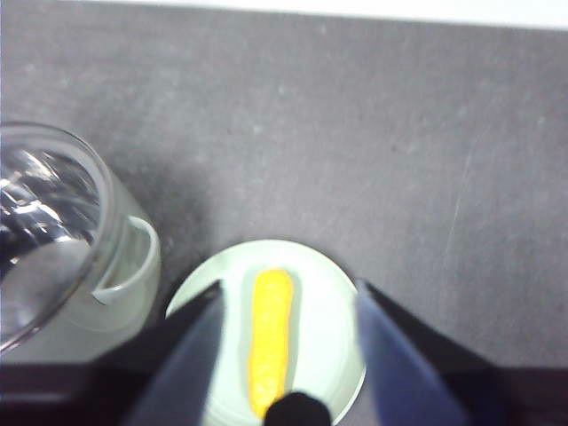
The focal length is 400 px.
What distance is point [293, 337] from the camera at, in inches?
The camera is 15.6in from point [293, 337].

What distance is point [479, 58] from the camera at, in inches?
The camera is 23.8in from point [479, 58].

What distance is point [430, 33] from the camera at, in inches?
The camera is 25.4in from point [430, 33].

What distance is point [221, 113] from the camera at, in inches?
The camera is 22.9in from point [221, 113].

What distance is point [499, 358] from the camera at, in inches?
The camera is 14.8in from point [499, 358].

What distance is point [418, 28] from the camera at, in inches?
The camera is 25.7in from point [418, 28].

